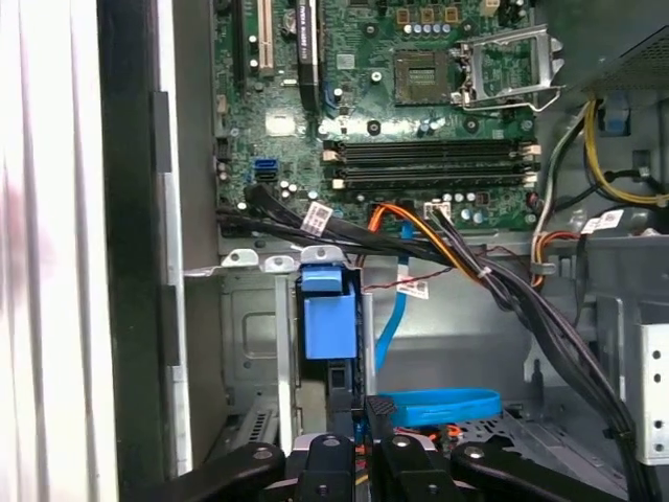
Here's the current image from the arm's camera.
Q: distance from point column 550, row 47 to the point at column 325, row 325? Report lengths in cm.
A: ~26.8 centimeters
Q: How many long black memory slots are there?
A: There are two long black memory slots.
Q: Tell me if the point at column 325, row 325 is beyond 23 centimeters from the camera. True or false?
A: False
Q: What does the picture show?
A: A black gripper reaches into an open computer case with a green circuit board, bundled cables and blue plastic parts.
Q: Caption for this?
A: Inside an open desktop computer
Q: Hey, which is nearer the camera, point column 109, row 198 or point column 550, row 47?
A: Point column 109, row 198
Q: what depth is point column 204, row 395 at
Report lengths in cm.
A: ~25.3 centimeters
